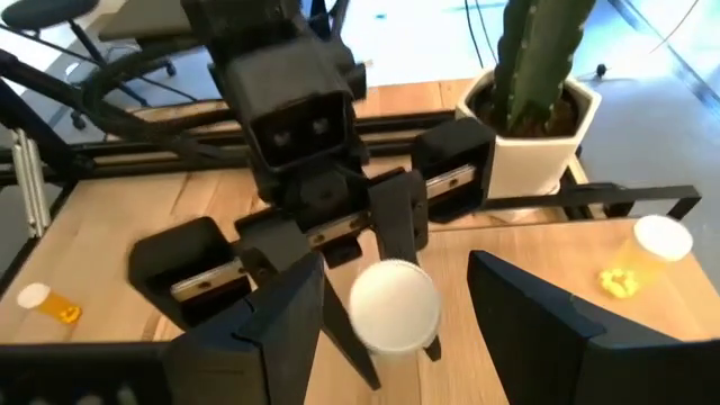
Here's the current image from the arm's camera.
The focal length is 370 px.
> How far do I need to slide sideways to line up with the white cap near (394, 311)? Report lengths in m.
0.003 m to the left
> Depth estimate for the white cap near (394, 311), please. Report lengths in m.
0.103 m
